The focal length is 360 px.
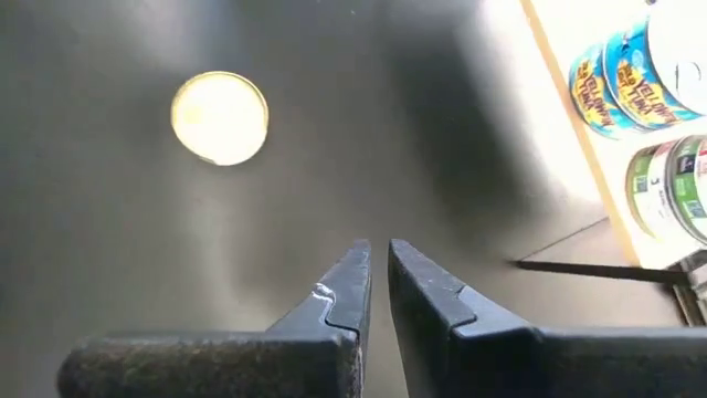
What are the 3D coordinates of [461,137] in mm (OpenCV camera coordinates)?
(128, -72, 425)

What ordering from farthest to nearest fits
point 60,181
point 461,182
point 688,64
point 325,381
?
point 461,182 > point 60,181 > point 688,64 > point 325,381

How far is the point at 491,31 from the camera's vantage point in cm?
45.5

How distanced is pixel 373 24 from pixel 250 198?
0.247 metres

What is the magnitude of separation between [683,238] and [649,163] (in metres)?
0.059

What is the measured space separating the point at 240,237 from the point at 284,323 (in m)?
0.314

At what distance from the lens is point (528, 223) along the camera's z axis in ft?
1.406

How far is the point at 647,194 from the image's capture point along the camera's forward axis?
0.266 metres

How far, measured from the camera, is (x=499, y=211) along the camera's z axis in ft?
1.386

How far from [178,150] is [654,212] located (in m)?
0.412

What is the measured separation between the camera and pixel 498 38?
1.495 ft

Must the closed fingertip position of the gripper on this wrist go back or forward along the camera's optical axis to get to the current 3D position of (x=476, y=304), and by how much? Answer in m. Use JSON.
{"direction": "back", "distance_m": 0.043}

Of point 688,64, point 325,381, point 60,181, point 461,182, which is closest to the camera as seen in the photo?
point 325,381

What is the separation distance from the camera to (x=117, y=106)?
0.350 metres

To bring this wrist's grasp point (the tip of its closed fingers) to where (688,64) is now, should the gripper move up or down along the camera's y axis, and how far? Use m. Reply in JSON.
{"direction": "up", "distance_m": 0.105}

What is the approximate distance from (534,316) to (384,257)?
19.2 cm

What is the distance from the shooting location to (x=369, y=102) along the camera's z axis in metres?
0.406

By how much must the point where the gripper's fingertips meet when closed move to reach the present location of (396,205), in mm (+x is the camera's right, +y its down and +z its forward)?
(37, -11, 288)

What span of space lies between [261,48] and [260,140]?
108mm

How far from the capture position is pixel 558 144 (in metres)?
0.453

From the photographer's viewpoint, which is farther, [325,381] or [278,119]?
[278,119]

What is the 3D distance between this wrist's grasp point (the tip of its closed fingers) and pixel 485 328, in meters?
0.052

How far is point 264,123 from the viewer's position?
1.213 feet

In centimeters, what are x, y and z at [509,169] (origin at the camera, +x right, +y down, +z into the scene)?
(18.9, -3.5, 43.3)

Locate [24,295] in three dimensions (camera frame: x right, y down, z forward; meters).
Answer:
(-0.289, 0.086, 0.314)

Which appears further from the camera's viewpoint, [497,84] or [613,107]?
[497,84]

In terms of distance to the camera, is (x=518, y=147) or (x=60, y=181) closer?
(x=60, y=181)
